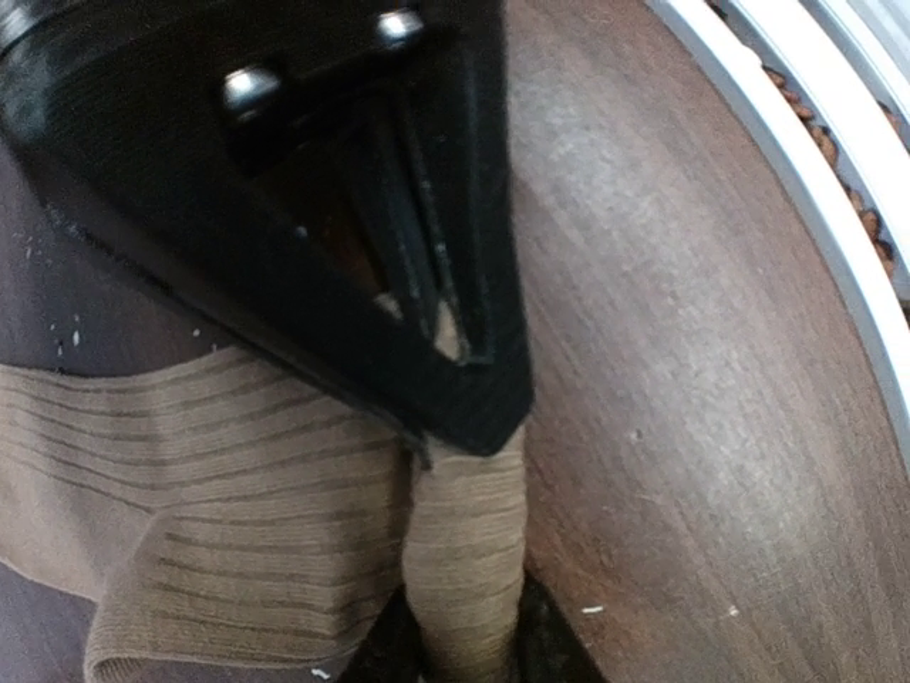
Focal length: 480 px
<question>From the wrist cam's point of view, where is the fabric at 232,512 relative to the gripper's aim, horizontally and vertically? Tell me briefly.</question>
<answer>Roughly 0.057 m left and 0.011 m up.</answer>
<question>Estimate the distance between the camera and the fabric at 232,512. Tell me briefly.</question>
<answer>Somewhere near 0.101 m.</answer>
